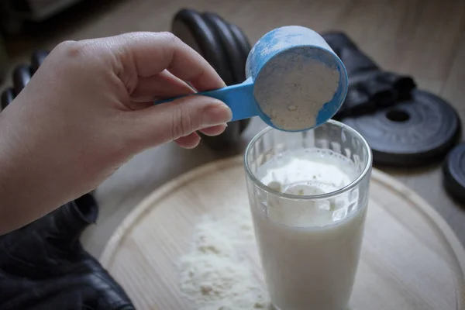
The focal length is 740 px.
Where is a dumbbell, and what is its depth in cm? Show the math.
Position in the image: (218, 55)
Edge pixels: (204, 13), (238, 140)
Apparent span = sqrt((238 - 204)**2 + (140 - 13)**2) = 131 px
True span ~ 14.5 cm
Depth = focal length * true span / apparent span = 740 * 14.5 / 131 = 81.9 cm
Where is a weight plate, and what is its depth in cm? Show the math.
Position in the image: (409, 130)
Edge pixels: (344, 122), (459, 124)
Apparent span = sqrt((459 - 344)**2 + (124 - 122)**2) = 115 px
True span ~ 13.0 cm
Depth = focal length * true span / apparent span = 740 * 13.0 / 115 = 83.7 cm
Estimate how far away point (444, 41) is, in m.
1.04
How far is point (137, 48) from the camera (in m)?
0.59
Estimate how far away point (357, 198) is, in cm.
58.9
